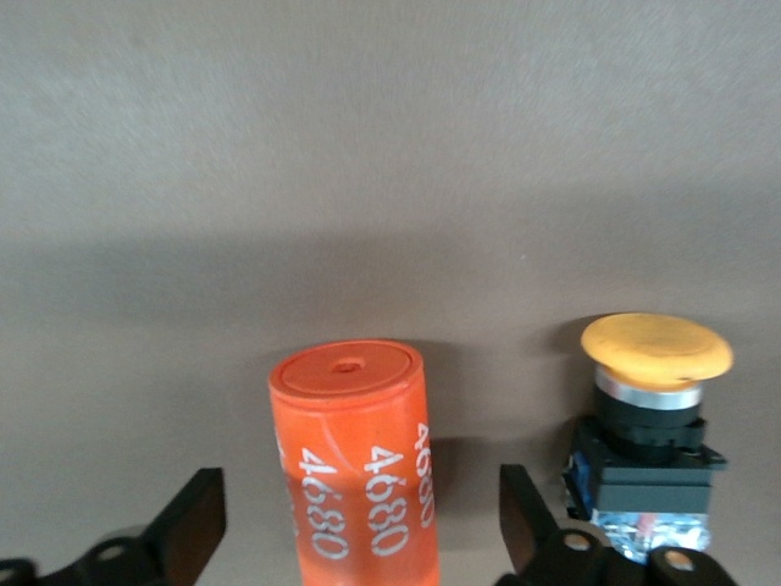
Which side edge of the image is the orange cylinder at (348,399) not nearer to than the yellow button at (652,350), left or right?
right

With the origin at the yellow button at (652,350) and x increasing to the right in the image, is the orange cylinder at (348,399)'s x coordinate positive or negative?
negative

